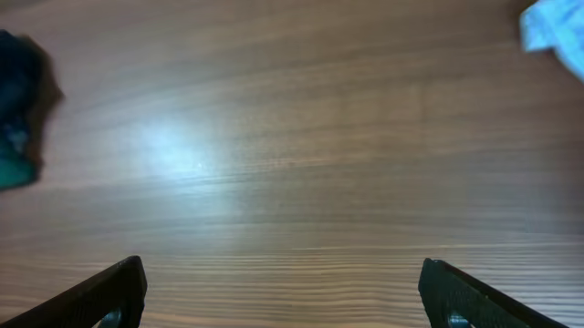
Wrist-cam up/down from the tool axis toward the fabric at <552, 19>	Up.
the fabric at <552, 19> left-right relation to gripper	Right.
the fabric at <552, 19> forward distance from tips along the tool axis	31.7 centimetres.
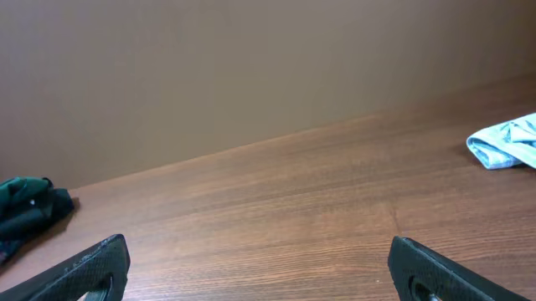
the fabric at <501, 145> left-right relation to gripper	Right.
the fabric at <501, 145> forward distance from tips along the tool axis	23.4 centimetres.
